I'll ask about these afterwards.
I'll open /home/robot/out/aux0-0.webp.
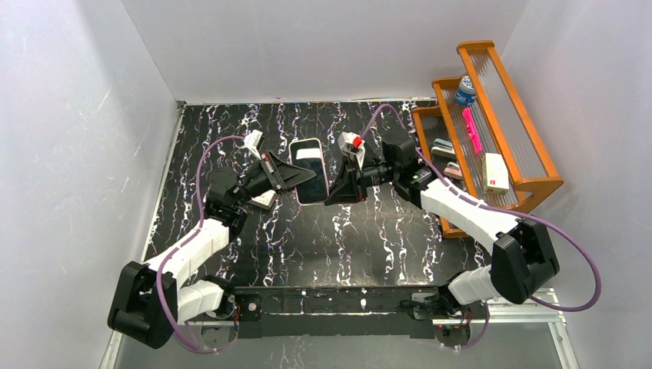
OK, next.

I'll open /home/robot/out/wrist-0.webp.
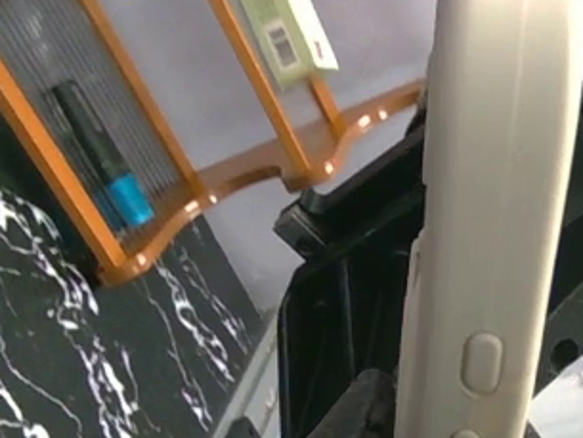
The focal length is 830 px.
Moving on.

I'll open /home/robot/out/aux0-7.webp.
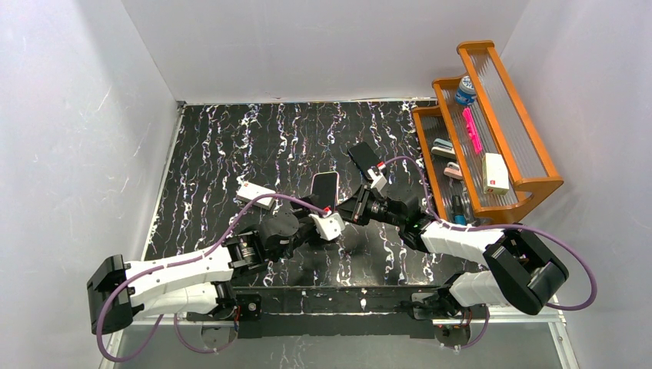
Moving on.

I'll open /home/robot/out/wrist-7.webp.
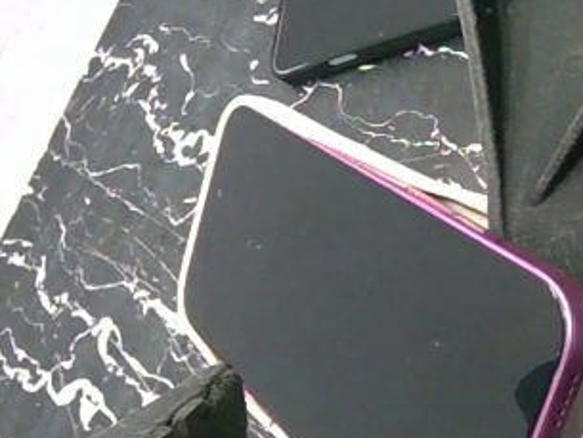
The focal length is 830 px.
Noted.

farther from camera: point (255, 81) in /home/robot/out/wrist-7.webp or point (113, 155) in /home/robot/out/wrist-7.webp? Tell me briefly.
That would be point (113, 155) in /home/robot/out/wrist-7.webp.
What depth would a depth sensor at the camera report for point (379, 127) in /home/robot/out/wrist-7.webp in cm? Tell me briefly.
42.8 centimetres from the camera.
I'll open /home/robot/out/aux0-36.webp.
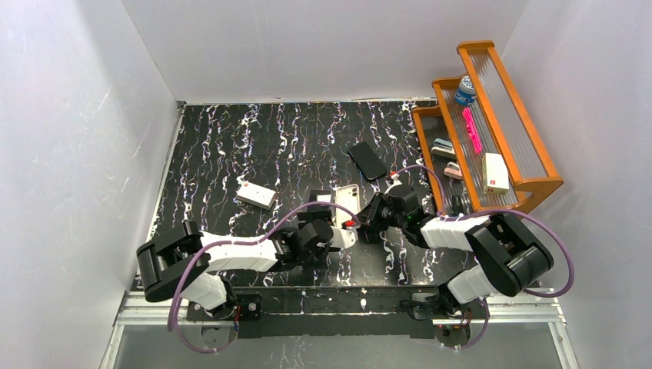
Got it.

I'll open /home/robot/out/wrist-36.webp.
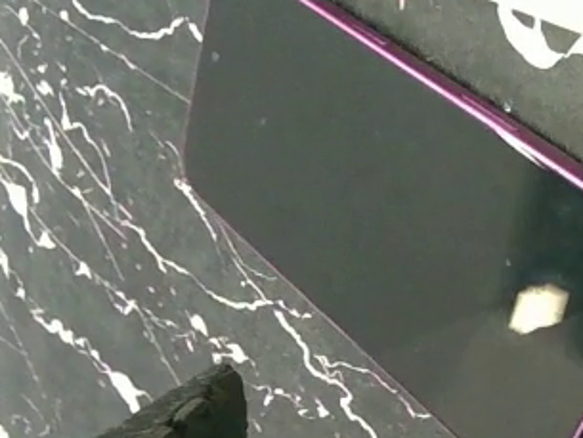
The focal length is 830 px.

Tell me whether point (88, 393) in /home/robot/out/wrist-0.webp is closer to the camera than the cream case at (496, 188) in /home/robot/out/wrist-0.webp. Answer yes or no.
No.
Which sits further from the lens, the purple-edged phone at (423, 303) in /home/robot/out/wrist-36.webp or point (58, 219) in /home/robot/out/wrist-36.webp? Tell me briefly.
The more distant is point (58, 219) in /home/robot/out/wrist-36.webp.
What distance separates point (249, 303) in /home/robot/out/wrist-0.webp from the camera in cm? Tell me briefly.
It's roughly 79.5 centimetres from the lens.
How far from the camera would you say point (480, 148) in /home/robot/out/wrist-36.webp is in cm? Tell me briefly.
Its depth is about 17.5 centimetres.
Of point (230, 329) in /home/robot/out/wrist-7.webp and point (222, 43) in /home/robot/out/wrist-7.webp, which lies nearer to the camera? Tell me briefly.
It looks like point (230, 329) in /home/robot/out/wrist-7.webp is nearer.
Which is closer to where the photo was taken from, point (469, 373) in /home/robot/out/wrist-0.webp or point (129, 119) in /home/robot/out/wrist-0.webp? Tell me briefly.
It's point (469, 373) in /home/robot/out/wrist-0.webp.
